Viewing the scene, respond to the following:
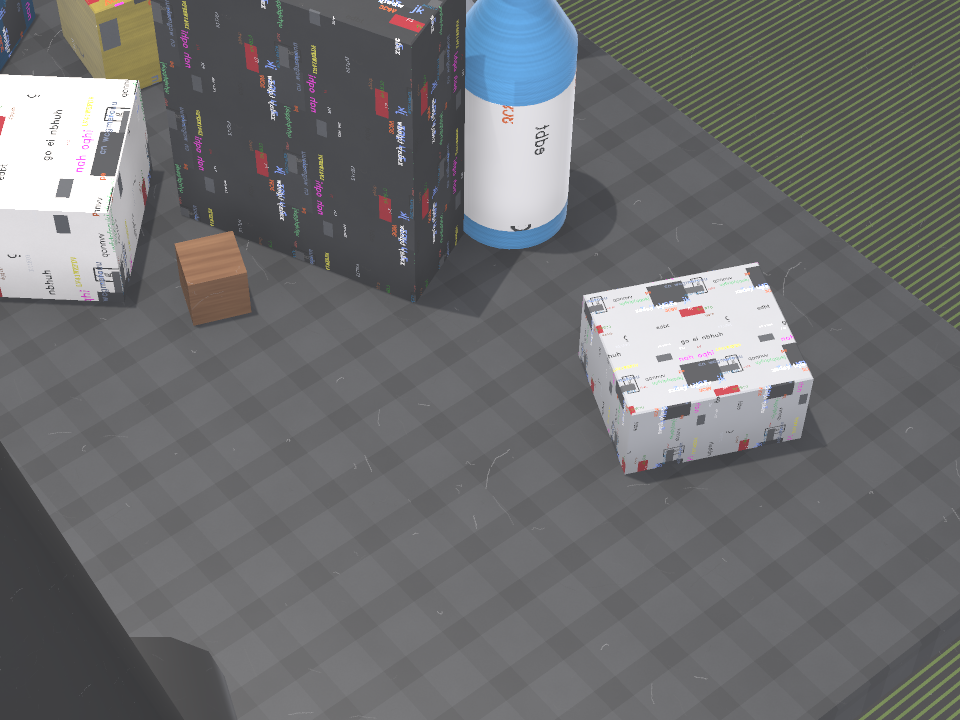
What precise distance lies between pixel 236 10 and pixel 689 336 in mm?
289

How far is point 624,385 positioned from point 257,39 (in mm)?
260

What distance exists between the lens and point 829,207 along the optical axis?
2.253 metres

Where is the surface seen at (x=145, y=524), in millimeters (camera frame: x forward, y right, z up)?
(1040, -172, -85)

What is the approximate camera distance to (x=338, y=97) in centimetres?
104.6

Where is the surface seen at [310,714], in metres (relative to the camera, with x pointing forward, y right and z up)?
(0.970, -0.081, -0.170)

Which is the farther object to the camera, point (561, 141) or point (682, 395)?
point (561, 141)

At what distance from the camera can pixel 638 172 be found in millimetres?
1211

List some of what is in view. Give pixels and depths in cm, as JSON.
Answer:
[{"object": "cube", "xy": [213, 278], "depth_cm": 110.6}]

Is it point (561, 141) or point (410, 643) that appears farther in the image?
point (561, 141)

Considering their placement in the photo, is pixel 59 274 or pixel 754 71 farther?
pixel 754 71

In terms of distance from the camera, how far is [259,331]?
112.6cm

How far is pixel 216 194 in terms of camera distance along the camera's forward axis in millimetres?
1153

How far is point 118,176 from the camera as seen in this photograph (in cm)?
110.5

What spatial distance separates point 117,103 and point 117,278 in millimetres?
100

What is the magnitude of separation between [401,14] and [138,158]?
22.5cm

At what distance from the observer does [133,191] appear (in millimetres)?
1149

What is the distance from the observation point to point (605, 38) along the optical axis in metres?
2.432
